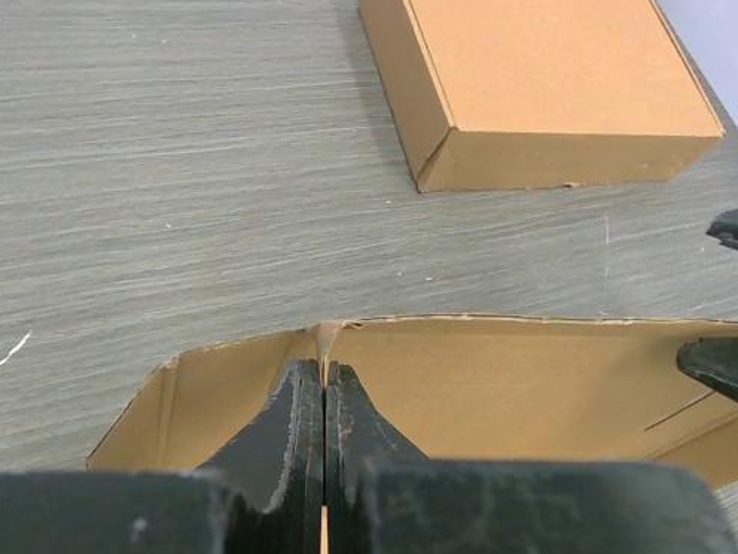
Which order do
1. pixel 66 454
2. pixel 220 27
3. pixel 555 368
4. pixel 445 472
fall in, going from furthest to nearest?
pixel 220 27 > pixel 66 454 > pixel 555 368 > pixel 445 472

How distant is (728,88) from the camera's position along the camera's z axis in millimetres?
661

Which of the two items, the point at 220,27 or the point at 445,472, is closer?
the point at 445,472

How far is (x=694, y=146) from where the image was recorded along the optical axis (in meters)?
0.495

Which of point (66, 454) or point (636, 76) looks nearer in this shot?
point (66, 454)

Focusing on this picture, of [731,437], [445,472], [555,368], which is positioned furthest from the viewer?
[731,437]

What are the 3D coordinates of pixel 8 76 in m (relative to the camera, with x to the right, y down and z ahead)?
(-0.231, -0.128, 0.365)

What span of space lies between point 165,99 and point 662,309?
403 mm

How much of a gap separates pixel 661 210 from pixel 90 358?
469 mm

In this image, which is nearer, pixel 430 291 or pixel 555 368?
pixel 555 368

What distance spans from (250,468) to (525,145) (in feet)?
1.269

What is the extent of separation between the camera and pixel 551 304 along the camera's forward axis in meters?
0.431

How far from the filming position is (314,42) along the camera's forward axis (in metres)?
0.472

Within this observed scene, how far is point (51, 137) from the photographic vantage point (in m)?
0.356

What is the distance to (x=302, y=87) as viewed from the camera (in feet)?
1.462

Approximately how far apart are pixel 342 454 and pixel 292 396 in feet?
0.101

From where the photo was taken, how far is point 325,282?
1.233 feet

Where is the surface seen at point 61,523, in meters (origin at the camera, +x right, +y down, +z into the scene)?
(-0.017, 0.014, 0.031)

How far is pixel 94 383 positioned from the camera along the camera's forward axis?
0.300m

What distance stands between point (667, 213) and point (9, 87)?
51.6 cm

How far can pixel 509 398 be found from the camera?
204mm

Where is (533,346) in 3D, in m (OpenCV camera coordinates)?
(0.051, 0.022, 0.183)

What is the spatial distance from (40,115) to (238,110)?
12.8cm
